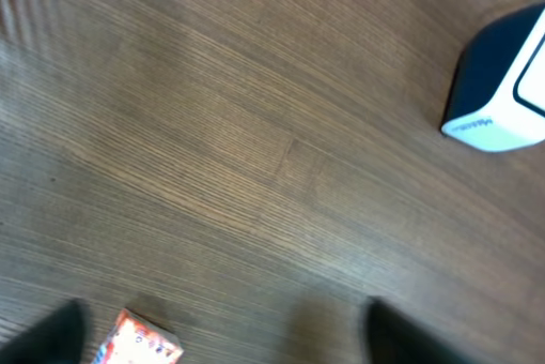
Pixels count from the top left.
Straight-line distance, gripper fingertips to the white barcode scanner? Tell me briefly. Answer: approx 350 millimetres
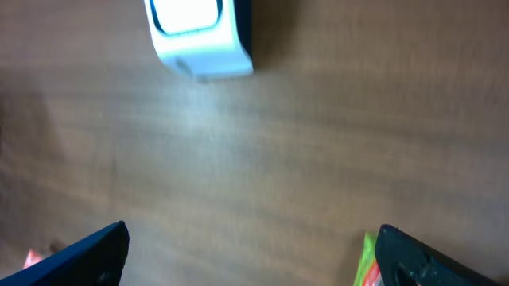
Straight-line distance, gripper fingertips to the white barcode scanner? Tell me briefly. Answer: approx 189 millimetres
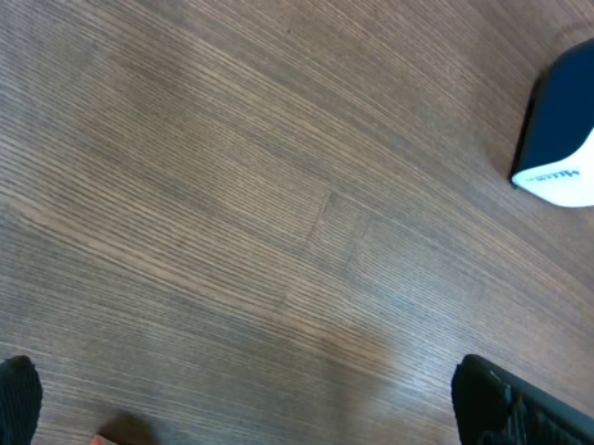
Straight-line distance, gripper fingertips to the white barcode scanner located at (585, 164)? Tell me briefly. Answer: approx 323 millimetres
